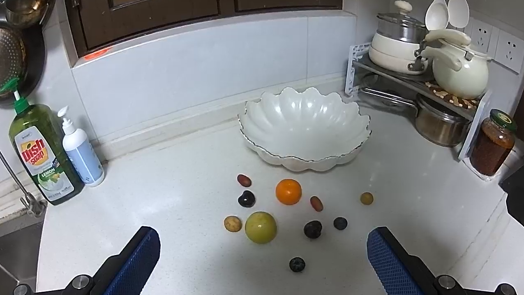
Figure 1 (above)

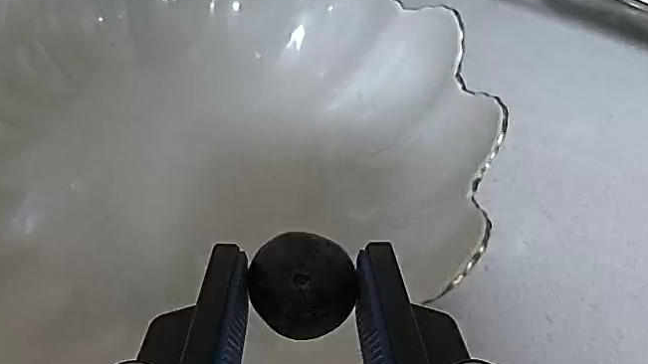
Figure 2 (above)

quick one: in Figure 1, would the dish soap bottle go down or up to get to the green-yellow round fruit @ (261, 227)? Down
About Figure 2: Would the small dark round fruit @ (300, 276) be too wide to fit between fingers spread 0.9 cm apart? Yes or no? Yes
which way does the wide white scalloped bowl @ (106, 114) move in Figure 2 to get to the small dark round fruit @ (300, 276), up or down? Down
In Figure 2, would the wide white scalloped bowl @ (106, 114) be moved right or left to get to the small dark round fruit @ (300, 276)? Right
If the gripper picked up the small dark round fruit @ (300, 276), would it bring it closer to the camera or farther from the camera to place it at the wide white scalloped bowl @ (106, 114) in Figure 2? Farther
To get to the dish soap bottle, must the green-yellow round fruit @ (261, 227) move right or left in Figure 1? Left
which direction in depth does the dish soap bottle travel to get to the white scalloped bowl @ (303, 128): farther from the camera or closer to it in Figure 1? Farther
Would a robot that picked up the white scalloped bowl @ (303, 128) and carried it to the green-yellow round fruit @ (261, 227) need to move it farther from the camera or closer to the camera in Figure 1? Closer
